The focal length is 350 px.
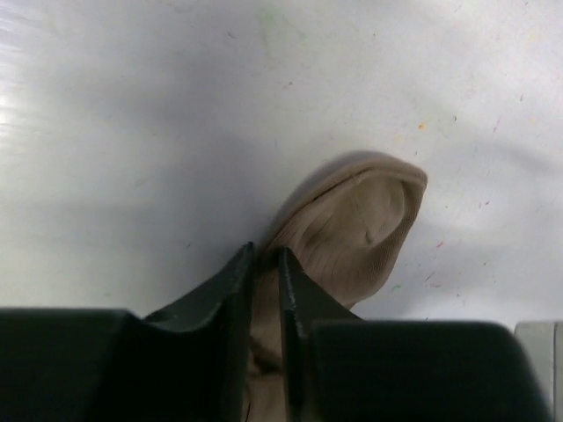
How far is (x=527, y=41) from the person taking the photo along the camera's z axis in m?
0.17

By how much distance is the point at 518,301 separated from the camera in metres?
0.34

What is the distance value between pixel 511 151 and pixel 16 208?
24.5 cm

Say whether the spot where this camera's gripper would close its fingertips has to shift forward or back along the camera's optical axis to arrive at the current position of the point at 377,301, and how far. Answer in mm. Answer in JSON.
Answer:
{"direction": "forward", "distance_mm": 73}

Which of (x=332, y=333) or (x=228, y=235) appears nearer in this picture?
(x=332, y=333)

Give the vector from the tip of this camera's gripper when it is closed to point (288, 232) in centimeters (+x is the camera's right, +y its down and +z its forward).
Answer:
(1.0, -0.9, 0.3)

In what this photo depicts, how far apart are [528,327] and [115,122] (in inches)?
18.83

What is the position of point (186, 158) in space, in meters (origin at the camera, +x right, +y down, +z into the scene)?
(-0.033, -0.019, 0.119)

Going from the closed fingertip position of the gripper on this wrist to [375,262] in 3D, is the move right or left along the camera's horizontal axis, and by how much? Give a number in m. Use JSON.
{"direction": "right", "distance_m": 0.058}

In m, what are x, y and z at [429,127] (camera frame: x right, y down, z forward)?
(0.072, -0.041, 0.165)

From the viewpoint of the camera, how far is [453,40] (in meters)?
0.14

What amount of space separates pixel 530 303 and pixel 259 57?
0.40m

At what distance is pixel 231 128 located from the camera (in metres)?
0.12

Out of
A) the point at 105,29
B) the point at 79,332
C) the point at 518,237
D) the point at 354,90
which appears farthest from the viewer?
the point at 518,237

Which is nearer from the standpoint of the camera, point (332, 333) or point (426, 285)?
point (332, 333)

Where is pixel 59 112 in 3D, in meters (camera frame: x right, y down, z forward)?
(-0.062, -0.029, 0.096)

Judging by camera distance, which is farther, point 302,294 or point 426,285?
point 426,285

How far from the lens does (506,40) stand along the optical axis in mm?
159

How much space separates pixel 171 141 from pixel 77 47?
0.04 metres

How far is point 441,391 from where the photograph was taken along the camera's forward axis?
30mm

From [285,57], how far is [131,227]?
0.08 m

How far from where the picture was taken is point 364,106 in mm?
142

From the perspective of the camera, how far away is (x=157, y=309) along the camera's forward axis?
3.12 inches

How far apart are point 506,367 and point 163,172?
0.11m

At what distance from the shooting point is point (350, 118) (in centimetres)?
14.2

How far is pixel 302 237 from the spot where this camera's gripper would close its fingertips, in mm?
19

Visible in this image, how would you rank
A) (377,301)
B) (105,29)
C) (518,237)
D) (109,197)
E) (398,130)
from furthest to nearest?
(518,237), (377,301), (398,130), (109,197), (105,29)
